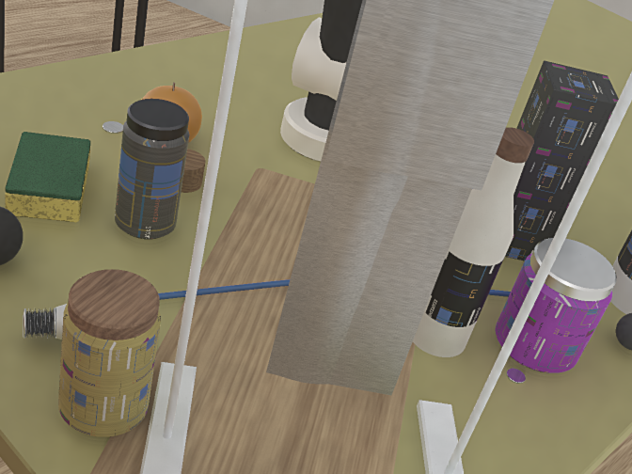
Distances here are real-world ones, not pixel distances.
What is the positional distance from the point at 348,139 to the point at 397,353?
0.20 metres

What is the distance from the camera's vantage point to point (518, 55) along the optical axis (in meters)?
0.48

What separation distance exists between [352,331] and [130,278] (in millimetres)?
171

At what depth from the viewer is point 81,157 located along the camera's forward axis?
0.91 meters

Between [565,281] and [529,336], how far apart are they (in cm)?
7.0

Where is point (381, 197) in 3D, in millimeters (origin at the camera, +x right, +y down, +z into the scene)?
(42, -26, 552)

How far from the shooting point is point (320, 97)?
1057 mm

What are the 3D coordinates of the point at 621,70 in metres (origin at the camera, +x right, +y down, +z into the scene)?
(0.555, -0.303, 1.568)

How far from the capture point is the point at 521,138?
0.72 meters

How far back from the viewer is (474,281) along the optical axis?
77.8 centimetres

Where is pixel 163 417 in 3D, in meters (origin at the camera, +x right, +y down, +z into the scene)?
(-0.122, 0.143, 0.686)

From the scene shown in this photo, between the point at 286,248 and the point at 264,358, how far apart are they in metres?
0.17

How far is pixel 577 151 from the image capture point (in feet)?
2.99

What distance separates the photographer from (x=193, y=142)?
3.450 feet

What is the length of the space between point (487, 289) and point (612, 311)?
238 millimetres

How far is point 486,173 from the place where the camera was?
1.711ft

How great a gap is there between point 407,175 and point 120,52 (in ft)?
2.58

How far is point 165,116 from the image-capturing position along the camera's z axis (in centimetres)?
82.2
